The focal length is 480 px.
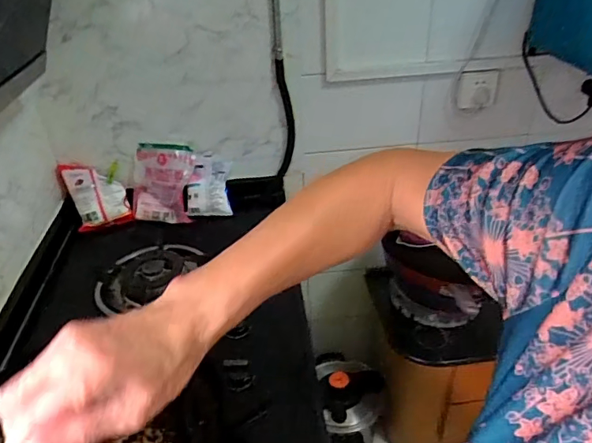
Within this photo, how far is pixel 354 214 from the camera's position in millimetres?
402

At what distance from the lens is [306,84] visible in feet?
4.14

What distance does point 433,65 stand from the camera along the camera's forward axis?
1224 millimetres

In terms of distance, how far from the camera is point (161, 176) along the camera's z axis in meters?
1.31

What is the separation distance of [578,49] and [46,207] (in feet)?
4.52

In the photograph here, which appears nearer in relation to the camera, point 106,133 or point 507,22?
point 507,22

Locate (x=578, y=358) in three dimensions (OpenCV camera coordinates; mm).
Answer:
(139, 67, 235)

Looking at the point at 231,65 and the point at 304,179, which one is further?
the point at 304,179

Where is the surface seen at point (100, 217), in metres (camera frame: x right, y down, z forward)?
(-0.525, -0.012, 1.284)

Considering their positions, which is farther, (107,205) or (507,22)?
(107,205)

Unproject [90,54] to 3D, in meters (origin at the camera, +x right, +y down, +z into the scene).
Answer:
(-0.551, -0.448, 1.280)

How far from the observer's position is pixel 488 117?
1333 mm

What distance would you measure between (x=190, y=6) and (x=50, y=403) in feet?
3.72

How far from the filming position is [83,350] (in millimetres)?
283

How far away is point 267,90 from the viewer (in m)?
1.27

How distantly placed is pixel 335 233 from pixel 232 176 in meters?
0.99

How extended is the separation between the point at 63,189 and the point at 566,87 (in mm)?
1362

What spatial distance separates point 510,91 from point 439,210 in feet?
3.52

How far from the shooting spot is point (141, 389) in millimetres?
296

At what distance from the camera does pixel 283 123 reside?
1323 millimetres

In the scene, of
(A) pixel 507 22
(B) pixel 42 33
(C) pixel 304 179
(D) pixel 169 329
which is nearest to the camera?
(D) pixel 169 329

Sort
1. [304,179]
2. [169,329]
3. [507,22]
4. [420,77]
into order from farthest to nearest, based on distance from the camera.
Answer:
1. [304,179]
2. [420,77]
3. [507,22]
4. [169,329]

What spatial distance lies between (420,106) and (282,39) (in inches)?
16.14
